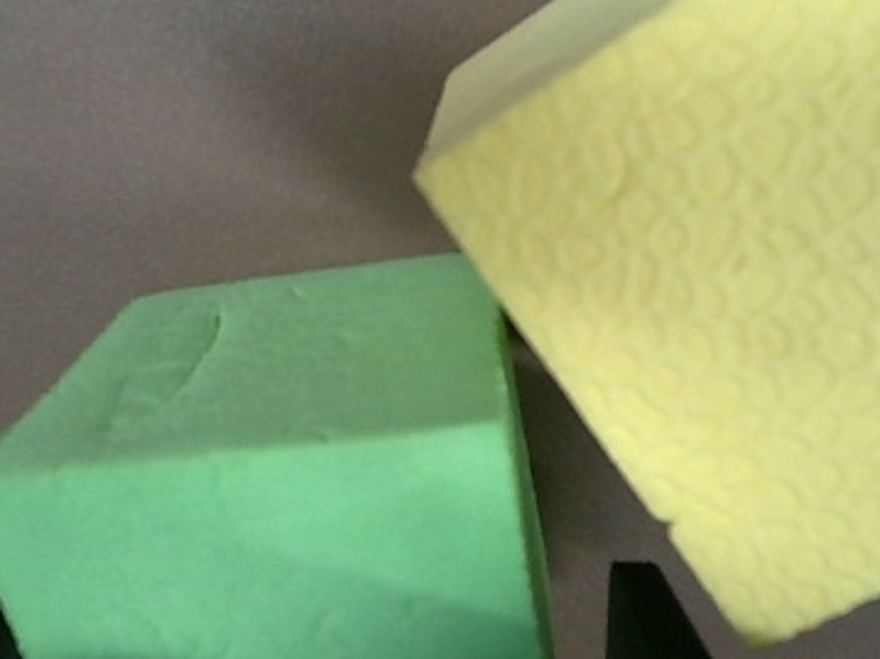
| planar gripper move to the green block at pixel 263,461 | Left 0.1 in, then up 1.8 in |
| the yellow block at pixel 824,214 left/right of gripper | Right |
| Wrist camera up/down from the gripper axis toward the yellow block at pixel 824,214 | Up |
